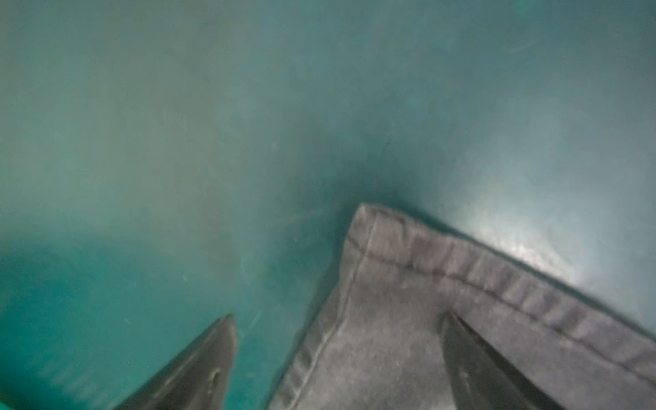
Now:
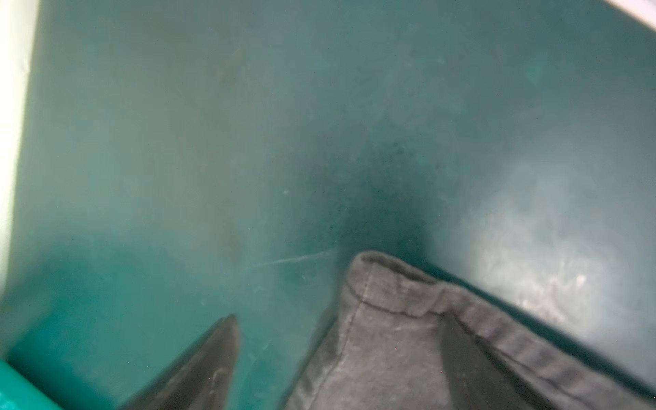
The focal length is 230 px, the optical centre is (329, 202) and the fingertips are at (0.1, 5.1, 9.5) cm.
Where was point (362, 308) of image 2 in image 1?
[365, 262]
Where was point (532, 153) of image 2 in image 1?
[522, 91]
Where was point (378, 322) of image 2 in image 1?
[383, 277]
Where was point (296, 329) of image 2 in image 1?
[290, 298]
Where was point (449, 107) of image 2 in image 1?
[441, 45]
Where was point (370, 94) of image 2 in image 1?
[361, 34]
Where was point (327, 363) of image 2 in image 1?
[327, 329]
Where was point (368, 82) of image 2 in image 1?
[358, 22]
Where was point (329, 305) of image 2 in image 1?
[328, 266]
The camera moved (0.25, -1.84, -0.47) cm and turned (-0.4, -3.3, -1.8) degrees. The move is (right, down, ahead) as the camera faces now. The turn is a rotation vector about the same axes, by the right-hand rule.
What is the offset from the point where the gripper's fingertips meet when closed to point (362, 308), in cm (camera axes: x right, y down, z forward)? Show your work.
Same point in image 1: (365, 262)
Lens distortion: small, but non-square pixels can throw off triangulation
Estimated depth ≈ 10.4 cm
Right of the camera ≈ 1.5 cm
Down from the camera ≈ 4.5 cm
From the fingertips = (right, down, depth) - fingertips = (1.5, 4.5, 10.4) - (0.1, 5.1, 9.5) = (1.4, -0.6, 0.9) cm
Would closing now pinch that exact spot? maybe
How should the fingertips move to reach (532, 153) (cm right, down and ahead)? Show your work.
Same point in image 1: (522, 91)
Lens distortion: small
With the camera's turn undone = (522, 91) rotated by (0.4, 3.3, 1.8) degrees = (550, 90)
Shift in y = 90 - 153 = -63 px
Pixels from centre = 90 - 202 = -112 px
Depth = (focal length × move down - pixels from centre × move ahead) / shift = (230 × (-1.84) - (-112) × (-0.47)) / (-63) = (-423.2 - 52.64) / (-63) = -475.84 / (-63) = 7.6 cm
Right of the camera = (x - centre x) × depth / focal length = (532 - 329) × 7.6 / 230 = 6.7 cm
Down from the camera = (y - centre y) × depth / focal length = (153 - 202) × 7.6 / 230 = -1.6 cm
From the fingertips = (right, down, depth) - fingertips = (6.7, -1.6, 7.6) - (0.1, 5.1, 9.5) = (6.6, -6.7, -1.9) cm
Would closing now pinch that exact spot? no
